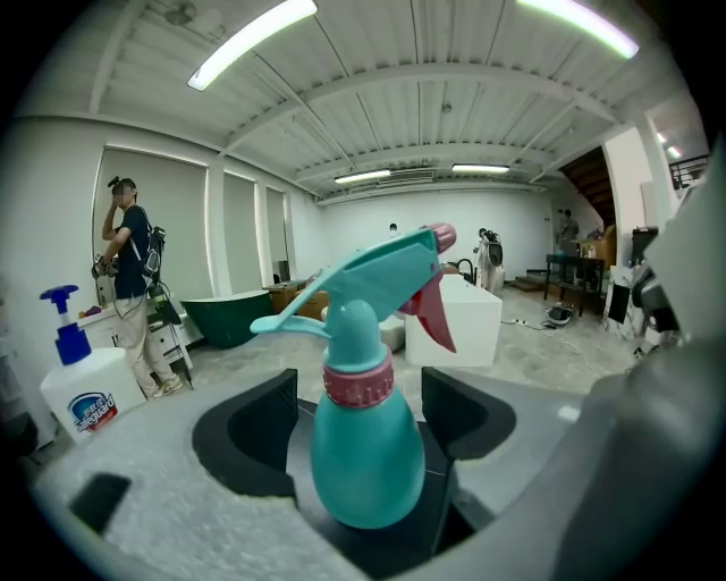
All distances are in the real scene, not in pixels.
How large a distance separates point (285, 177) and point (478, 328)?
13.584 ft

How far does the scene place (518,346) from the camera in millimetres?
1355

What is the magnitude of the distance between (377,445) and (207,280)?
121.03 inches

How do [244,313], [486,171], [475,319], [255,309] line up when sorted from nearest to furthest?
[475,319] < [244,313] < [255,309] < [486,171]

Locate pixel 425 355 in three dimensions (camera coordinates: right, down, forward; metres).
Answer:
(0.538, 0.587, 1.366)

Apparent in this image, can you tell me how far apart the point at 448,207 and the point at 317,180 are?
3426 millimetres

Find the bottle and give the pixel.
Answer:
[366,449]

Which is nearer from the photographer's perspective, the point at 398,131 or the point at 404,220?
the point at 398,131

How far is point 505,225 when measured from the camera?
3649 mm

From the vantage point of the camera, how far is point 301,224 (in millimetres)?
4039

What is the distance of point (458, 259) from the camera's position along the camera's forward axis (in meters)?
4.172

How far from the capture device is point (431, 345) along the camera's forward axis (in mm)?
1331

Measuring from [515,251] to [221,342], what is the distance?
21.257 ft

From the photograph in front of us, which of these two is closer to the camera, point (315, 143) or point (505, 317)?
point (505, 317)

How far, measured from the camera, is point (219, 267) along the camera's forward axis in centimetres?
214.3

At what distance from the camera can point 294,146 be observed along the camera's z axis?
2.404m

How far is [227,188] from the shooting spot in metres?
2.168

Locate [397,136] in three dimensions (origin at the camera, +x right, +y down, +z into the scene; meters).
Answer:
(0.594, -2.616, 2.373)
